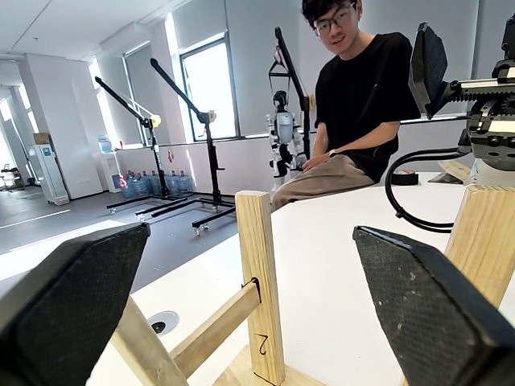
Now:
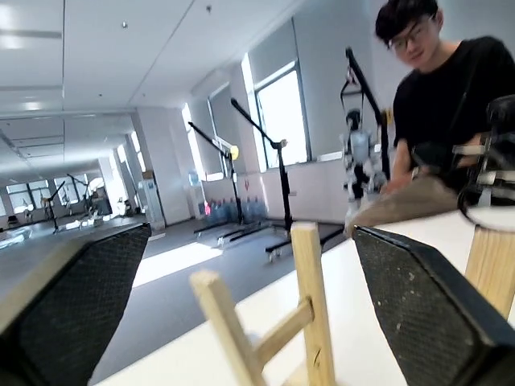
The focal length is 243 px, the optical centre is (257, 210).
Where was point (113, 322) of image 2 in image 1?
on the gripper
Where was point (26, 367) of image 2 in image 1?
on the gripper
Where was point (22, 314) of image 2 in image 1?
on the gripper
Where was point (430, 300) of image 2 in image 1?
on the gripper
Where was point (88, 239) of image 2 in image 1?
on the gripper
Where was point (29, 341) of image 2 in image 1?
on the gripper
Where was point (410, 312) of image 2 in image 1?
on the gripper
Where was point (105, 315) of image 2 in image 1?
on the gripper
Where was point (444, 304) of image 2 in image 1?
on the gripper
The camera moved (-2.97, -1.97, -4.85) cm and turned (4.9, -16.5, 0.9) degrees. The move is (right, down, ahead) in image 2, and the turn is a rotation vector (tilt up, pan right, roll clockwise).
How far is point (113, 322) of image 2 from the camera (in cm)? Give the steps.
Same point in image 1: it moves with the camera, so can't triangulate
Depth ≈ 7.4 cm
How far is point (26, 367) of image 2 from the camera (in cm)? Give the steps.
Same point in image 1: it moves with the camera, so can't triangulate
Depth ≈ 4.6 cm
